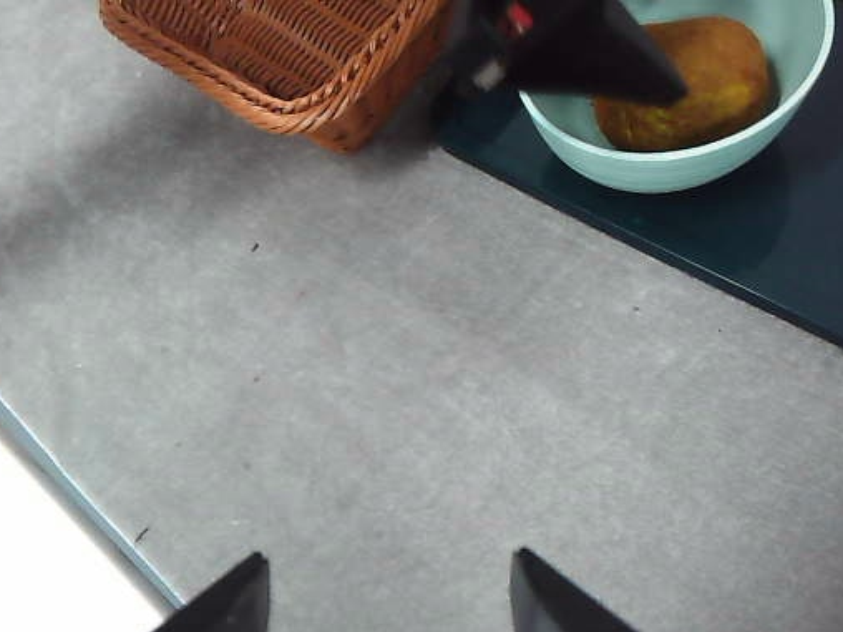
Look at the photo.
With col = 1 - int(2 * x / width), which index would the bowl at (795,29) get, column 0 or column 1? -> column 0
If air were blown at the bowl at (795,29) from the outside inward toward the photo's middle, which way would the bowl at (795,29) be pushed, left or right? -> left
If the image were mirrored left to right before planning, on which side, left or right, would the golden-brown fruit at (722,62) appear? -> left
